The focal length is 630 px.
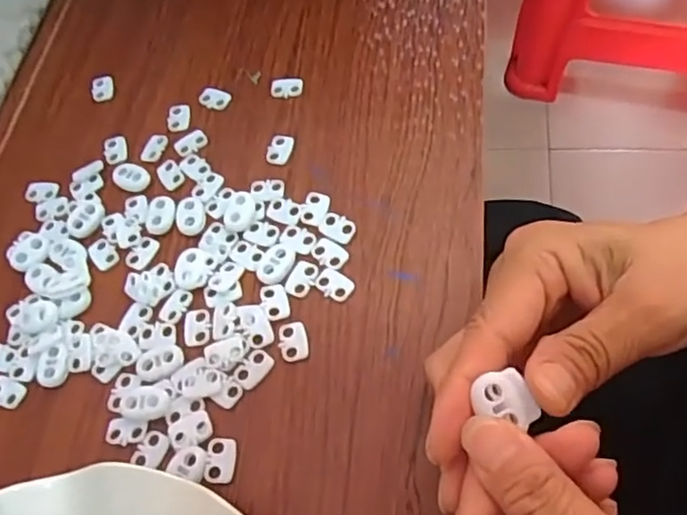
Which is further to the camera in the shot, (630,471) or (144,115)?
(144,115)

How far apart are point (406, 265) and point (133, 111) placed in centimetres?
20.1

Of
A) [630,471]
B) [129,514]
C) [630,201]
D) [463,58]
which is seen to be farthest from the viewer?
[630,201]

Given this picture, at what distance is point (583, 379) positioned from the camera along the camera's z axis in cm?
21.0

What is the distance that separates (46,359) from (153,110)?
161 mm

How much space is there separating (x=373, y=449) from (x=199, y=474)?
75 millimetres

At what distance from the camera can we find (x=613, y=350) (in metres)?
0.212

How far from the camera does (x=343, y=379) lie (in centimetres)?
28.8

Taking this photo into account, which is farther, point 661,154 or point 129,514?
point 661,154

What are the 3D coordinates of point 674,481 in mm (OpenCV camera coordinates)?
(162, 110, 310)

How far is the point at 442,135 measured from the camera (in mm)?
344

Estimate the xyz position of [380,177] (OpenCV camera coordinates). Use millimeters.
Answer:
(20, -42, 335)

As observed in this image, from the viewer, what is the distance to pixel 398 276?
306 mm

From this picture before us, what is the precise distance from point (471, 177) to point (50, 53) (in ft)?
0.972

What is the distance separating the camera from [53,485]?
26.0 cm

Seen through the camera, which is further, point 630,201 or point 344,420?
point 630,201

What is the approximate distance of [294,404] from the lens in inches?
11.23

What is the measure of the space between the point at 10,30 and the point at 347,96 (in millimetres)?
234

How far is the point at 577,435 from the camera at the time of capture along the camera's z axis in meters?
0.194

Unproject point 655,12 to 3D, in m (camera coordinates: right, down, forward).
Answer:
(0.545, -0.429, 1.107)

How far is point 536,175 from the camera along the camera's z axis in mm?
932

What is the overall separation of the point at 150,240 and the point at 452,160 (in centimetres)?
16.6

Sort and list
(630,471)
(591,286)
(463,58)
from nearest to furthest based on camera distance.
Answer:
(591,286) → (630,471) → (463,58)
